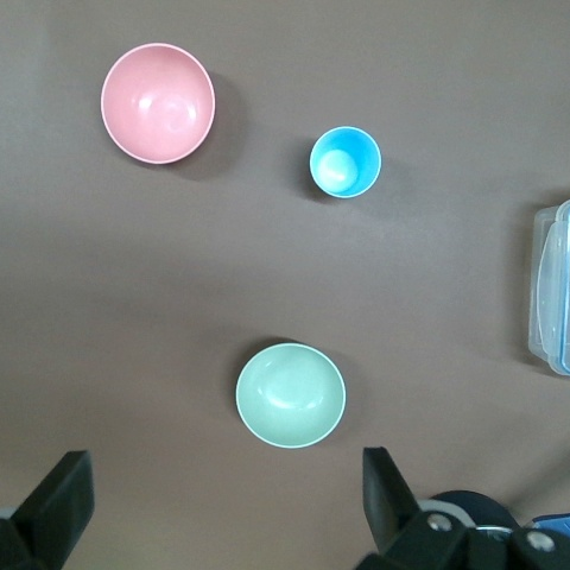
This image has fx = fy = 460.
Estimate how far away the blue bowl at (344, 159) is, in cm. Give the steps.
Real size ~ 8.6 cm
Edges: (320, 187), (370, 136)
Apparent size = sqrt((370 - 320)**2 + (187 - 136)**2) = 71 px
Distance from the camera = focal length * real size / apparent size = 460 * 8.6 / 71 = 55.7 cm
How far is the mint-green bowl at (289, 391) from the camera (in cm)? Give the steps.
Real size ~ 13.7 cm
Edges: (236, 396), (344, 396)
Apparent size = 344 - 236 = 108 px
Distance from the camera = focal length * real size / apparent size = 460 * 13.7 / 108 = 58.4 cm
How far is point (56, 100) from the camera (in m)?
0.592
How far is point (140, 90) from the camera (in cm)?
56.7
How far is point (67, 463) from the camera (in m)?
0.136
